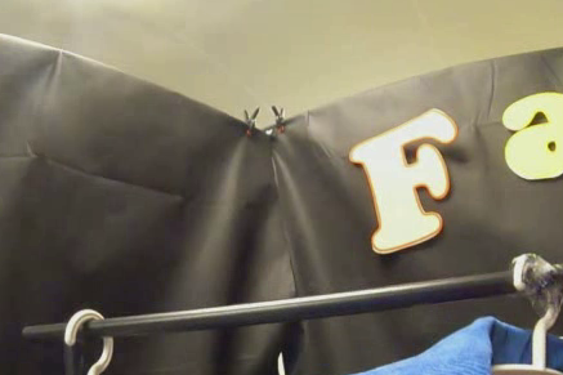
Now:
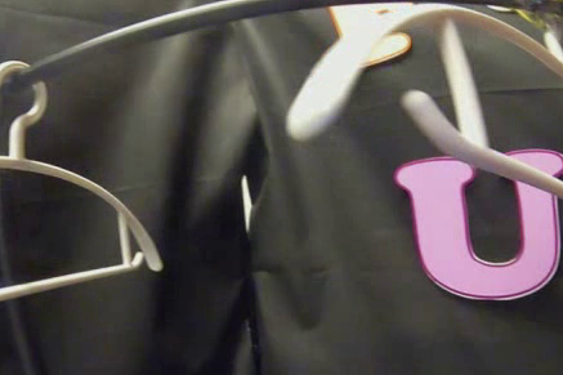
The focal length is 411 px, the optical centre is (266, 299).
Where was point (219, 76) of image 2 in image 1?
[262, 251]
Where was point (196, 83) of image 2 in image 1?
[240, 260]
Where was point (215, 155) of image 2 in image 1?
[255, 334]
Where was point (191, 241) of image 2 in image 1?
out of view
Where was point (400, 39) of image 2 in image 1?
[430, 220]
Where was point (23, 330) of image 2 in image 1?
out of view
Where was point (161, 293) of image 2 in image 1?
out of view
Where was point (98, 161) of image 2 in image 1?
[148, 339]
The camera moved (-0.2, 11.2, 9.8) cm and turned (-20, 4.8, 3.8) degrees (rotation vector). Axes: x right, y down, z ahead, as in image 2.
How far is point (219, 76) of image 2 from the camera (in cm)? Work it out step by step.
Match in image 1: (262, 251)
Lens distortion: too large to triangulate
Estimated depth ≈ 94.8 cm
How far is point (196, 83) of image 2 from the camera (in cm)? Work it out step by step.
Match in image 1: (240, 260)
Lens distortion: too large to triangulate
Estimated depth ≈ 86.8 cm
